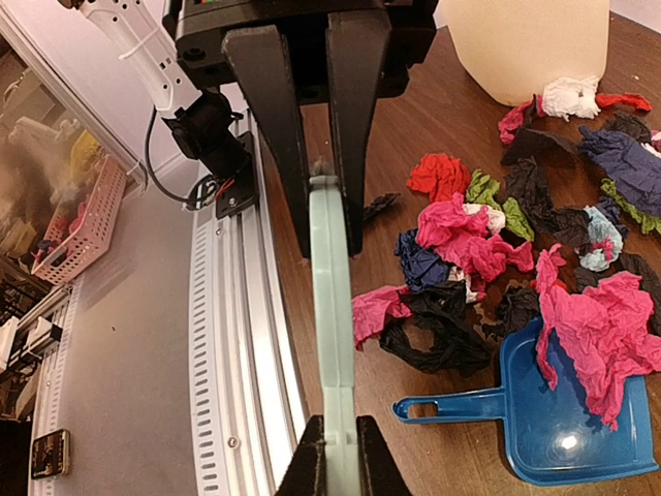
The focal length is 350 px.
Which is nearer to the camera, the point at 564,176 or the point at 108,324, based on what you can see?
the point at 564,176

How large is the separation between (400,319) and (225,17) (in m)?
0.245

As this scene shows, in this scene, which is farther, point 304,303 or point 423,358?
point 304,303

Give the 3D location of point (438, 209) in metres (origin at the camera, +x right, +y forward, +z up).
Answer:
(0.085, 0.280, 0.030)

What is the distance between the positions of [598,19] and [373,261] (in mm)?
375

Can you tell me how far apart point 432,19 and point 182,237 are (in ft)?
1.564

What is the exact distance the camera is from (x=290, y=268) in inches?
14.51

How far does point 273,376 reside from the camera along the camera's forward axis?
0.302m

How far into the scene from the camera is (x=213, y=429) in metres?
0.289

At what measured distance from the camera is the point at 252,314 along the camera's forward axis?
0.353 metres

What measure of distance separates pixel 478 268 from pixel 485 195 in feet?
0.269

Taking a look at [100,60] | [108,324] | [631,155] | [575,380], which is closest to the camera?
[575,380]

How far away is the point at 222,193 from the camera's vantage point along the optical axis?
0.495 meters

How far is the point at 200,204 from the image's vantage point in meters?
0.524

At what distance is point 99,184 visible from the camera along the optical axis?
63.4 centimetres

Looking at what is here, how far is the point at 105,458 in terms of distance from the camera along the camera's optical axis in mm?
316

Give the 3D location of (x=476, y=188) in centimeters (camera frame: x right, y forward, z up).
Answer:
(13.2, 30.8, 5.4)

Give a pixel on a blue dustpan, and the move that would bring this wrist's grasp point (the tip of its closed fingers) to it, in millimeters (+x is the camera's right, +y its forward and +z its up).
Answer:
[578, 430], offset (161, 80, -69)
